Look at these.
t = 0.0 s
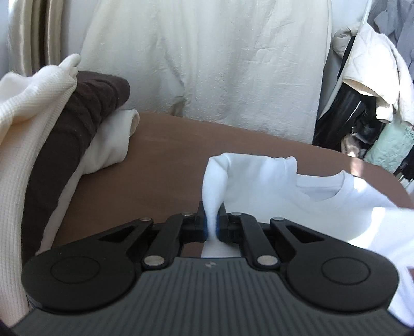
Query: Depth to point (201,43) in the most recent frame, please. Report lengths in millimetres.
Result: 403mm
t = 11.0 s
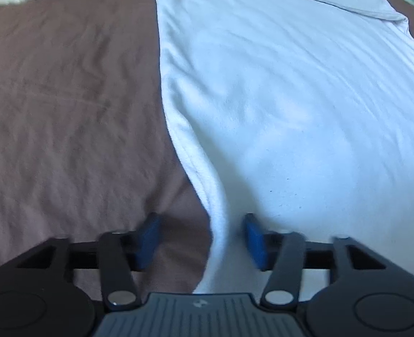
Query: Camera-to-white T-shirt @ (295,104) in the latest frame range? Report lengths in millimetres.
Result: 215mm
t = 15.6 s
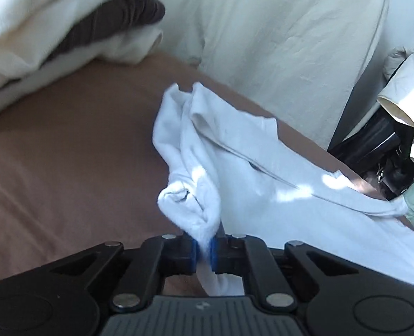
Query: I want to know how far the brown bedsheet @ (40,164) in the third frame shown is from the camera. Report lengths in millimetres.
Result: 175mm
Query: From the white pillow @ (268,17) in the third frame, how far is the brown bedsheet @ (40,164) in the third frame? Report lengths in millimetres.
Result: 611mm
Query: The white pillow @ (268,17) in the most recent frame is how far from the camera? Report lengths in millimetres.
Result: 565mm
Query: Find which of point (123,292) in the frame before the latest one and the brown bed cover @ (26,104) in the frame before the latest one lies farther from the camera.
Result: The brown bed cover @ (26,104) in the frame before the latest one
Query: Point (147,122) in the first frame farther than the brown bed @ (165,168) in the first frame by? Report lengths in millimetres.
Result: 61mm
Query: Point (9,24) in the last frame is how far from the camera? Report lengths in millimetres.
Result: 106mm
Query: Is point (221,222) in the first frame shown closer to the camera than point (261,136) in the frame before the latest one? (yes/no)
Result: Yes
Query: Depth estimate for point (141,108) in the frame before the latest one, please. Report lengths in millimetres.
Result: 203mm
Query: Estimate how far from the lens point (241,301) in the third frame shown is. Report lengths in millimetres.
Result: 61mm
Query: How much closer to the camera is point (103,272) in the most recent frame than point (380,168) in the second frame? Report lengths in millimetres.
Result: 127mm
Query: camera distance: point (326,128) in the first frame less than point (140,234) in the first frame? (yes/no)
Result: No
